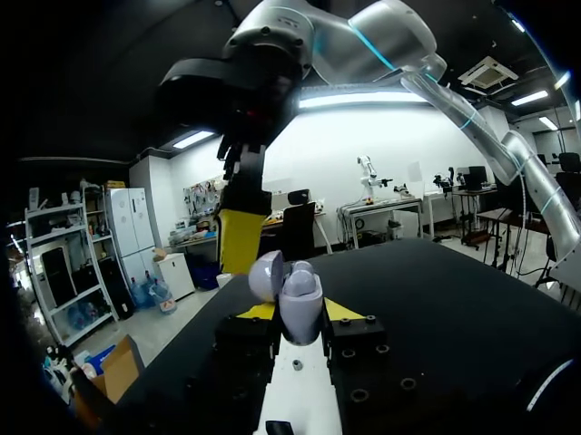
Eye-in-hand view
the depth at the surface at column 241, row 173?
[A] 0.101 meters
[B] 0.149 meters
[A]

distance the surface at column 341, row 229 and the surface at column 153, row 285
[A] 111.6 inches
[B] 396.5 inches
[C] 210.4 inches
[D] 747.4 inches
[A]

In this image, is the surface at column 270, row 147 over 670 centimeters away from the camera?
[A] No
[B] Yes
[A]

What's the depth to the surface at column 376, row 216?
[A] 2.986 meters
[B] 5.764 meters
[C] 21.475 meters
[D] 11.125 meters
[A]

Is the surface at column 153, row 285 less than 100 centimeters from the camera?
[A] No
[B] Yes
[A]

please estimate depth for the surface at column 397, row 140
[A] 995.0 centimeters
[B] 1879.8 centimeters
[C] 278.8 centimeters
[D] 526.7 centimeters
[C]

